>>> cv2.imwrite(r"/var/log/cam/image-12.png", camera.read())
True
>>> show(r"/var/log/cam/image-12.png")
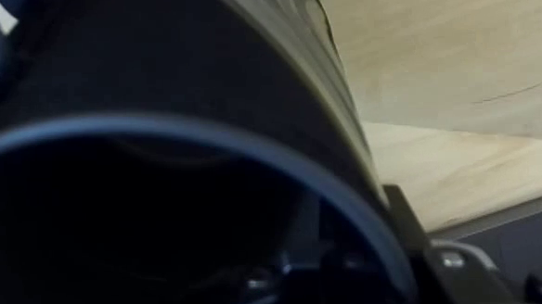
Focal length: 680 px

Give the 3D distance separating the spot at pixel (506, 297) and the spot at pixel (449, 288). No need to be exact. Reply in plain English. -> The 3D distance between the spot at pixel (506, 297) and the spot at pixel (449, 288) comes to 1 cm.
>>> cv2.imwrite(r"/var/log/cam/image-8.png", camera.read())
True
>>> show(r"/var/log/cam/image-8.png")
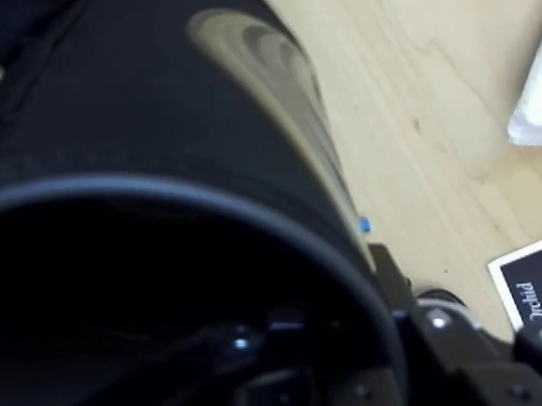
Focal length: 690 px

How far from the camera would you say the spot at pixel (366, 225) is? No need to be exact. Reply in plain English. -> Seen from the camera, the spot at pixel (366, 225) lies at a depth of 32 cm.
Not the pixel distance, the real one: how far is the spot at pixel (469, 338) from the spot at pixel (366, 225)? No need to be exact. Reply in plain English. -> The estimated distance from the spot at pixel (366, 225) to the spot at pixel (469, 338) is 20 cm.
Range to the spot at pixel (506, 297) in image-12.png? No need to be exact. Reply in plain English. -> Along the camera's viewing axis, the spot at pixel (506, 297) in image-12.png is 12 cm out.
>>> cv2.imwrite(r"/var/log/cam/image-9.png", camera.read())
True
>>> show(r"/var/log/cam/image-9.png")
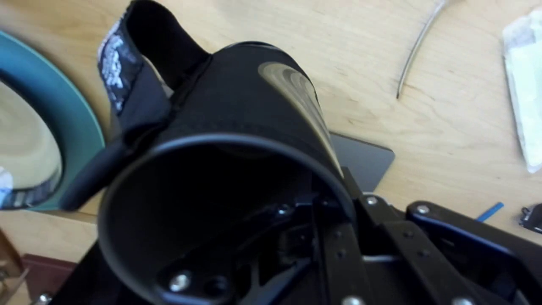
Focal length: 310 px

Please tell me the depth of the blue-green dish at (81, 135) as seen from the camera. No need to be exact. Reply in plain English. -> The camera is separated from the blue-green dish at (81, 135) by 38 cm.
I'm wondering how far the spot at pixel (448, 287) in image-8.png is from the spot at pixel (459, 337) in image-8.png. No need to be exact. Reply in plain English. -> Between the spot at pixel (459, 337) in image-8.png and the spot at pixel (448, 287) in image-8.png, the distance is 22 cm.
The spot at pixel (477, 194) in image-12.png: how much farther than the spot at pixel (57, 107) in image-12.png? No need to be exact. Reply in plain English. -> From the viewpoint, the spot at pixel (477, 194) in image-12.png is farther than the spot at pixel (57, 107) in image-12.png by approximately 28 cm.
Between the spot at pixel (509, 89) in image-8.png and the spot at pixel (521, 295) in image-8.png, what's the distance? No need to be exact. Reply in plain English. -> Between the spot at pixel (509, 89) in image-8.png and the spot at pixel (521, 295) in image-8.png, the distance is 11 cm.
